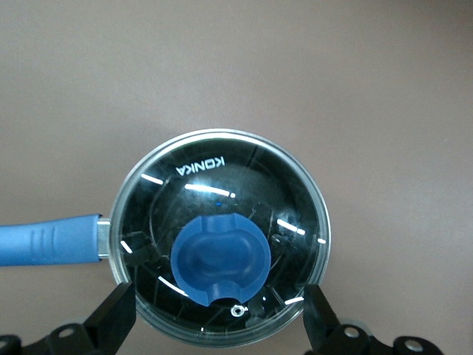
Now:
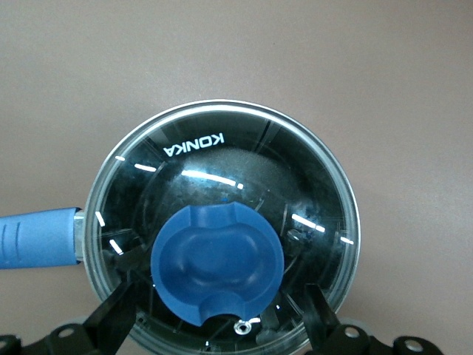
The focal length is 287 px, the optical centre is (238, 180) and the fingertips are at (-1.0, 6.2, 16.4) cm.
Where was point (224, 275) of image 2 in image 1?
[225, 268]
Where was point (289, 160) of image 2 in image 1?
[276, 175]
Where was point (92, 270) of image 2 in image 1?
[114, 265]
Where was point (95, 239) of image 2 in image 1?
[117, 240]
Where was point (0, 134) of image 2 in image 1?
[22, 148]
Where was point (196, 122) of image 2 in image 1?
[202, 147]
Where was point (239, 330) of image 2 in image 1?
[234, 313]
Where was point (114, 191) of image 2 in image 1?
[135, 202]
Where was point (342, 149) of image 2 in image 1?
[320, 164]
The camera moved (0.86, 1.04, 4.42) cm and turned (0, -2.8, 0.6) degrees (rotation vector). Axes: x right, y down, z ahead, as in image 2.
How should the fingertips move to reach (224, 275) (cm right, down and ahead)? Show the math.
Same point in image 1: (225, 268)
Lens distortion: small
Corrected for the turn = (225, 268) rotated by (0, 2.8, -0.6) degrees = (240, 268)
Shift in x = 240 − 224 = 16 px
Pixels from centre = 240 − 238 = 2 px
Depth = (focal length × move right − pixels from centre × move ahead) ÷ shift = (287 × 0.86 − 2 × 4.42) ÷ 16 = (246.82 − 8.84) ÷ 16 = 237.98 ÷ 16 = 14.9 cm
Right of the camera = (x − centre x) × depth ÷ focal length = (224 − 238) × 14.9 ÷ 287 = -0.7 cm
Down from the camera = (y − centre y) × depth ÷ focal length = (275 − 180) × 14.9 ÷ 287 = 4.9 cm
Offset = (right, down, depth) − fingertips = (-0.7, 4.9, 14.9) − (-1.0, 6.2, 16.4) = (0.3, -1.3, -1.5) cm
Between the fingers? maybe
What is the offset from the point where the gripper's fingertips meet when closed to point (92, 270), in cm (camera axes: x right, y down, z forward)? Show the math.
Same point in image 1: (114, 265)
Lens distortion: small
Corrected for the turn = (114, 265) rotated by (0, 2.8, -0.6) degrees = (131, 265)
Shift in x = 131 − 92 = 39 px
Pixels from centre = 131 − 238 = -107 px
Depth = (focal length × move right − pixels from centre × move ahead) ÷ shift = (287 × 0.86 − (-107) × 4.42) ÷ 39 = (246.82 − (-472.94)) ÷ 39 = 719.76 ÷ 39 = 18.5 cm
Right of the camera = (x − centre x) × depth ÷ focal length = (92 − 238) × 18.5 ÷ 287 = -9.4 cm
Down from the camera = (y − centre y) × depth ÷ focal length = (270 − 180) × 18.5 ÷ 287 = 5.8 cm
Offset = (right, down, depth) − fingertips = (-9.4, 5.8, 18.5) − (-1.0, 6.2, 16.4) = (-8.4, -0.4, 2.1) cm
Between the fingers? no
